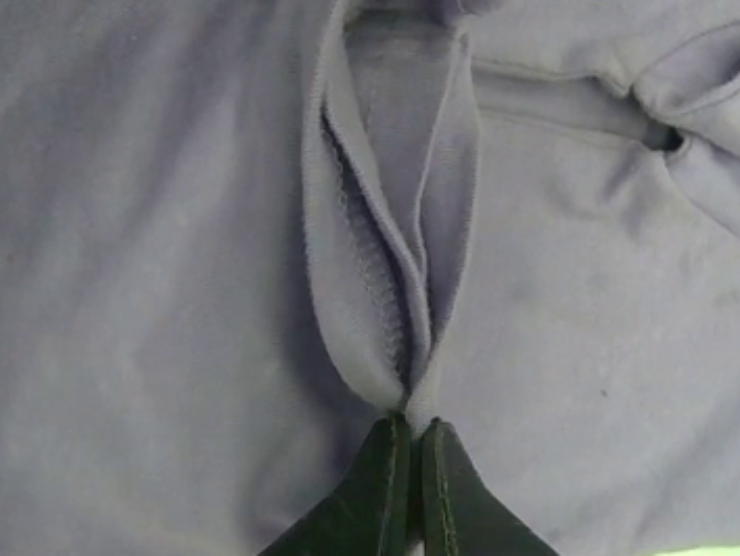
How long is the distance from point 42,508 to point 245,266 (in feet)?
0.20

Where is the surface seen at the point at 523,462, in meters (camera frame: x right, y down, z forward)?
(0.037, 0.044, 0.192)

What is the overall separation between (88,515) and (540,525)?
4.06 inches

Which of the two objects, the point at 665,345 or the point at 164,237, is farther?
the point at 665,345

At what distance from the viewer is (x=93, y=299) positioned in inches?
6.41

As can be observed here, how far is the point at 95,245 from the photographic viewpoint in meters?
0.16

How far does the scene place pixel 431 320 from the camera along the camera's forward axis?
0.524ft

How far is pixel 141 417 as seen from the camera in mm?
167

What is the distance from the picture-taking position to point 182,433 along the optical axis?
6.68 inches

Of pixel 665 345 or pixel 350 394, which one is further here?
pixel 665 345

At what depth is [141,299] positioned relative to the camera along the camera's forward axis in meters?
0.17

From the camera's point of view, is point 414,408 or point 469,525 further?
point 414,408

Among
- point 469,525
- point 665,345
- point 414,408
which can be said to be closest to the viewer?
point 469,525

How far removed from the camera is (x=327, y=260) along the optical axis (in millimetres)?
152

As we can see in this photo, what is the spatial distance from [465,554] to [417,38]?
109 mm

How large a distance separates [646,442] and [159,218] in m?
0.13

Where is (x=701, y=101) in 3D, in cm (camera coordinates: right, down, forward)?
(7.1, -3.8, 17.5)

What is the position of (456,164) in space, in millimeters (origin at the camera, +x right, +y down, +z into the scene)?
(17, -22, 162)

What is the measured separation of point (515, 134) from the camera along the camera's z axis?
0.18 meters

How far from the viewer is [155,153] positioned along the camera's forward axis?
0.538 ft

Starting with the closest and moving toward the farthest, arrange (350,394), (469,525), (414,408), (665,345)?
(469,525) < (414,408) < (350,394) < (665,345)

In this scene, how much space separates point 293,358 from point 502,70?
0.250 ft

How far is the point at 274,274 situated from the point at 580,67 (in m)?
0.08
